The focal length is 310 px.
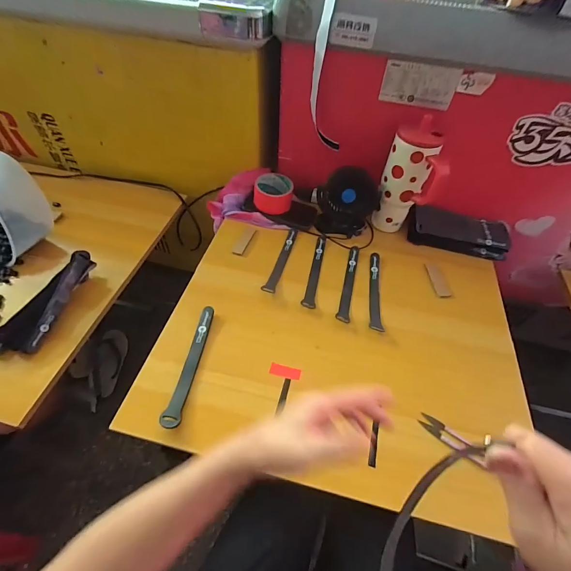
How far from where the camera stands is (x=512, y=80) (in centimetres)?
50.4

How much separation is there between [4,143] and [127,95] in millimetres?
483

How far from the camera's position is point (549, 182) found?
0.613m

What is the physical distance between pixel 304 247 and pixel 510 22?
467 millimetres

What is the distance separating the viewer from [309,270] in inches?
24.87

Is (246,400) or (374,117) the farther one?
(374,117)

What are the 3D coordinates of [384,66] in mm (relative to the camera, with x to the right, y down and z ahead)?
(175, -389, 551)

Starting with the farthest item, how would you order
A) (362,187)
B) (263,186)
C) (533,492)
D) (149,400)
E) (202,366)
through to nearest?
(263,186) → (362,187) → (202,366) → (149,400) → (533,492)

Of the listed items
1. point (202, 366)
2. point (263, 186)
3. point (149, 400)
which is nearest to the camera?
point (149, 400)

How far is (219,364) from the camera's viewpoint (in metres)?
0.498

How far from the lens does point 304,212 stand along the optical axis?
28.13 inches

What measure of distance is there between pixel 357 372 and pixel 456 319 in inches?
9.08

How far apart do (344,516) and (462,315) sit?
1.302 feet

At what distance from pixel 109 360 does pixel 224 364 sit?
30.28 inches

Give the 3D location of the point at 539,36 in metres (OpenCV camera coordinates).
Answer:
(0.368, -0.361, 0.450)

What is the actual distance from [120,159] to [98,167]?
8.4 cm

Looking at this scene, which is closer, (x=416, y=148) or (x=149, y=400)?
(x=149, y=400)

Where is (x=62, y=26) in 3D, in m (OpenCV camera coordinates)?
(-0.445, -0.517, 0.620)

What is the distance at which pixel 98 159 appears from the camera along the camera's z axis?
86.9 cm

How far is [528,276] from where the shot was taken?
794mm

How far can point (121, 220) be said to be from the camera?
831mm

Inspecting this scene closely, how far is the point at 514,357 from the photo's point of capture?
0.530 metres

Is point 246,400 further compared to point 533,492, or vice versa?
point 246,400
